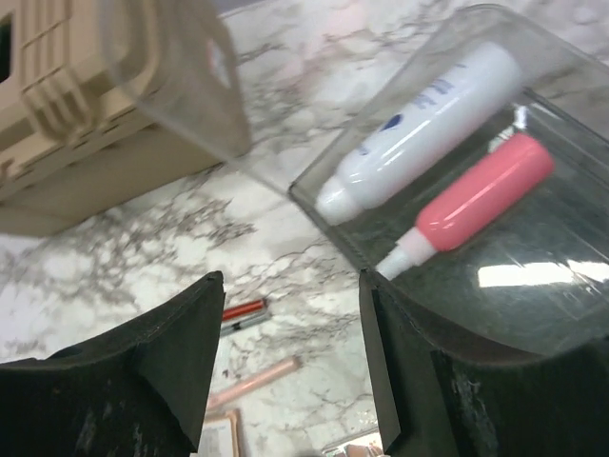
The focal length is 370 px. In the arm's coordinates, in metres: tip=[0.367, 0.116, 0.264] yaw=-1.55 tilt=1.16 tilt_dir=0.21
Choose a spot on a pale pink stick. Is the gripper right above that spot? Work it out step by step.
Pale pink stick: at (290, 364)
Going straight down, the gripper lands at: (401, 308)
Gap right in the picture ≈ -0.119 m
Gap up in the picture ≈ -0.055 m
Picture right, in the arm's axes = (cos(yaw), sin(yaw)) = (cos(-1.55), sin(-1.55)) = (0.021, -1.000)
Picture up, in the arm's axes = (-sin(yaw), cos(yaw)) = (1.000, 0.021)
Move = gap right · picture right + gap up · picture up = -0.119 · (0.021, -1.000) + (-0.055) · (1.000, 0.021) = (-0.057, 0.118) m
New position = tip + move = (0.367, 0.116) + (-0.057, 0.118) = (0.310, 0.234) m
Length of the move = √((-0.057)² + 0.118²) = 0.131 m
Lined up (within 0.02 m)? 0.131 ≥ 0.02, so no
